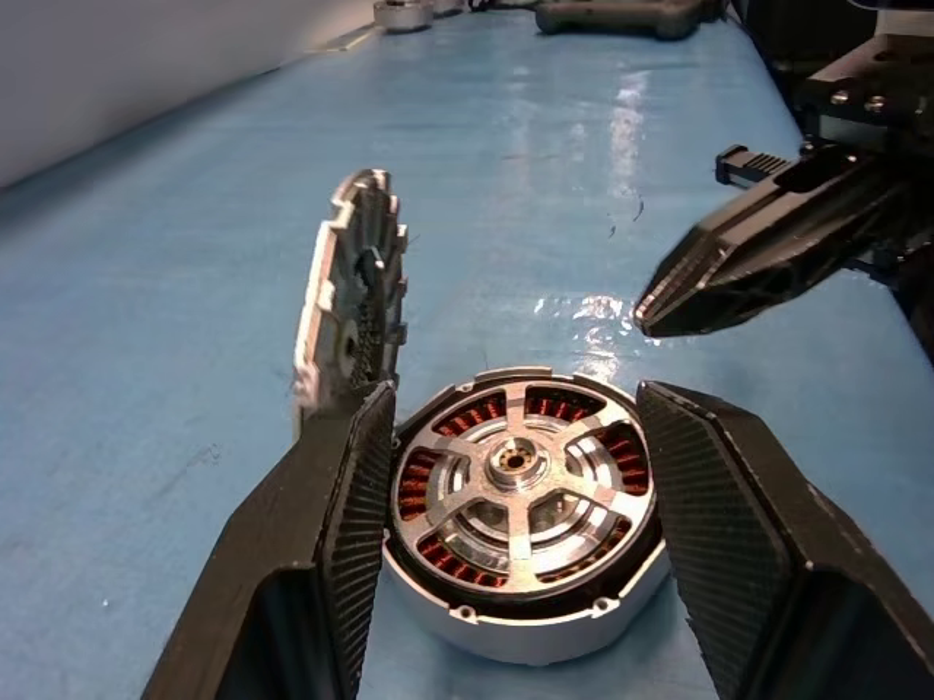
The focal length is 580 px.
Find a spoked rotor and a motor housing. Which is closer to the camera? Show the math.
Spoked rotor: pixel (515, 474), depth ≈ 17.9 cm
Motor housing: pixel (512, 613), depth ≈ 14.8 cm
Compare the depths: 14.8 < 17.9
Answer: motor housing
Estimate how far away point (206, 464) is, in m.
0.233
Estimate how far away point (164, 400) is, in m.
0.266
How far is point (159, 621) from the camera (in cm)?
18.2
